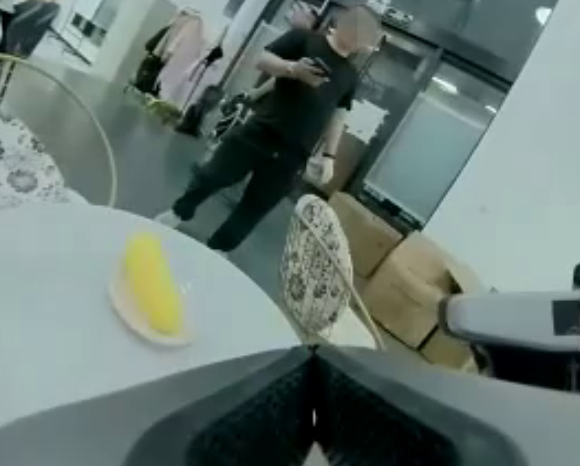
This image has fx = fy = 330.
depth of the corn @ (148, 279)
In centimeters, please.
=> ~42.0 centimeters
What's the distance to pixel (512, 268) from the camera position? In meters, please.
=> ~2.807 meters
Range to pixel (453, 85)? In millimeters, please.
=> ~3295 millimeters
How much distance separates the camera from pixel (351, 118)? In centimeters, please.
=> ~376.1 centimeters
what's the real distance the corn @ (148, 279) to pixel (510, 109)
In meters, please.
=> ~3.537 meters
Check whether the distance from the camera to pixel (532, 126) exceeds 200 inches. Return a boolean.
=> false
